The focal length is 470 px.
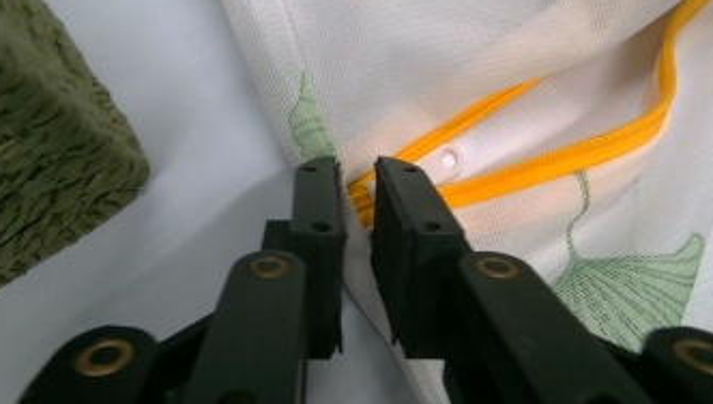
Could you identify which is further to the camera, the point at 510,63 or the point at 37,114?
the point at 510,63

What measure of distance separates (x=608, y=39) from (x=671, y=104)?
2.3 centimetres

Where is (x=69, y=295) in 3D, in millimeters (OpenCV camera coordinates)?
(-64, 21, 99)

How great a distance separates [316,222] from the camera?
3.08 inches

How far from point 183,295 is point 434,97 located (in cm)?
7.4

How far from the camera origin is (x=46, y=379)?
0.052m

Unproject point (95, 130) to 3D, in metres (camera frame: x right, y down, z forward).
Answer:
(-0.042, -0.012, 0.073)

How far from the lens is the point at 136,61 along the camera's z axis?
0.112 meters

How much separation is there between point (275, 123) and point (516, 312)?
6.8 cm

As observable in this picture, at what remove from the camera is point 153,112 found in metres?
0.111

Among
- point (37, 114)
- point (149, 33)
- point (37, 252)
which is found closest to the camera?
point (37, 114)

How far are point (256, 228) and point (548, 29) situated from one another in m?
0.089

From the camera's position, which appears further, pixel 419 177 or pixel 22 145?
pixel 419 177

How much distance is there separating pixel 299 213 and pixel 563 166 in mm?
66

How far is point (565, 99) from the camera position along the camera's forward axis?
12.2 cm

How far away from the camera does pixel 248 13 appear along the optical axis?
0.105m

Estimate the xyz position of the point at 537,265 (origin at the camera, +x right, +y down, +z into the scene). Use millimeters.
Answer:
(41, 14, 109)

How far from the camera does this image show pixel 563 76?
12.4 centimetres

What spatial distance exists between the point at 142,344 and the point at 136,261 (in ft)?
0.170

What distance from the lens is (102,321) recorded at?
0.327 ft

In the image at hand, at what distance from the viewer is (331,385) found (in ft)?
0.347

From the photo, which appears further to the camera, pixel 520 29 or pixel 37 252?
pixel 520 29

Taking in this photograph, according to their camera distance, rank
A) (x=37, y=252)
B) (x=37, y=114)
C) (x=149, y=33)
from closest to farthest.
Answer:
(x=37, y=114)
(x=37, y=252)
(x=149, y=33)
